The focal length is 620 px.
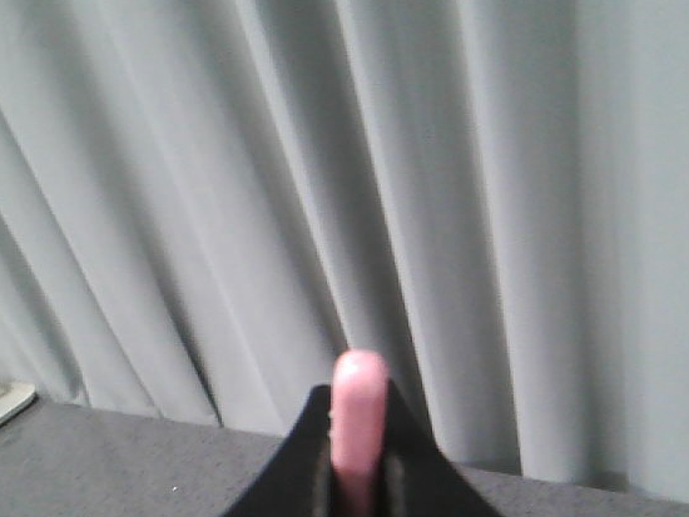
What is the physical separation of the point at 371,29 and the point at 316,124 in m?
0.092

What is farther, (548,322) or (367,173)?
(367,173)

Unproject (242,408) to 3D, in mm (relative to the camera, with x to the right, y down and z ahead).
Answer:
(-118, 174, 715)

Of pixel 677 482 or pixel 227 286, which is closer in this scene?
pixel 677 482

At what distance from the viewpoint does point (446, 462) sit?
8.3 centimetres

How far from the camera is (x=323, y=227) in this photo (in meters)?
0.539

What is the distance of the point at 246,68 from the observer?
0.526m

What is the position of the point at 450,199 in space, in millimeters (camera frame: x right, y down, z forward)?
(88, -49, 509)

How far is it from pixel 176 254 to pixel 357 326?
0.215 metres

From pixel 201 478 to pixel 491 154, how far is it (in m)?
0.461

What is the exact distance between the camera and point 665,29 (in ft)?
1.218

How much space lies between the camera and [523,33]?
411 millimetres

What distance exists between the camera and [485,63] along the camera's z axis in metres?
0.417

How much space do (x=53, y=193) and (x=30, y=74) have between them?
4.77 inches

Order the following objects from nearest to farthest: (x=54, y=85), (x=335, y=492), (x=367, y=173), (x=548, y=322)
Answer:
1. (x=335, y=492)
2. (x=548, y=322)
3. (x=367, y=173)
4. (x=54, y=85)

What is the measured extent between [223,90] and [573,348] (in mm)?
367

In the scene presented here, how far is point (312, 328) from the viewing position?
616mm

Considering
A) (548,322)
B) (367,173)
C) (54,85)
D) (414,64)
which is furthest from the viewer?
(54,85)

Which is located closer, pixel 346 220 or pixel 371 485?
pixel 371 485

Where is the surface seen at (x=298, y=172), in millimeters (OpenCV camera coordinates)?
(-39, -73, 520)

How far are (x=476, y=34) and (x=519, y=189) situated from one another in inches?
4.48

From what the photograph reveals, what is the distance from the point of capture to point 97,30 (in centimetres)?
56.1

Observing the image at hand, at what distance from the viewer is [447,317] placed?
1.816ft
